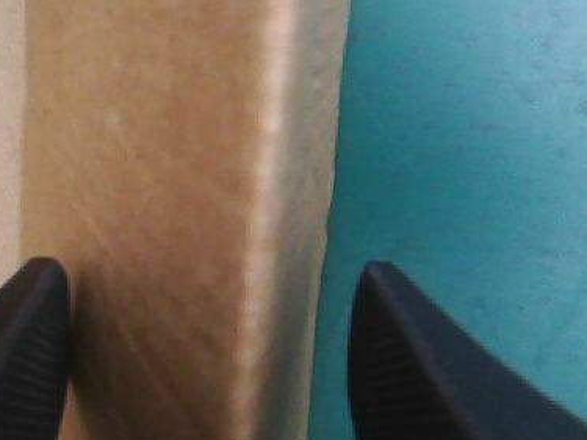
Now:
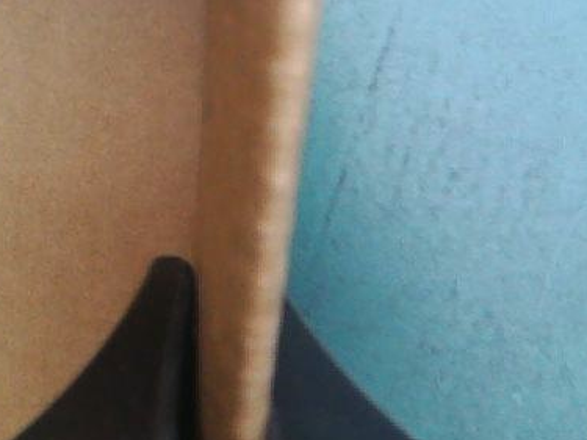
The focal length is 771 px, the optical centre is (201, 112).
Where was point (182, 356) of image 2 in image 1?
on the gripper
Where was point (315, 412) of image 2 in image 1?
on the gripper
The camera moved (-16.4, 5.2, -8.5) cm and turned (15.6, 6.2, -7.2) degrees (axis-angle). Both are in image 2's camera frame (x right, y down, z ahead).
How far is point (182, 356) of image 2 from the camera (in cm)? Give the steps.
Match in image 1: it moves with the camera, so can't triangulate
Depth ≈ 9.1 cm
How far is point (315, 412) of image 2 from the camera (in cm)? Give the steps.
Match in image 1: it moves with the camera, so can't triangulate
Depth ≈ 7.8 cm
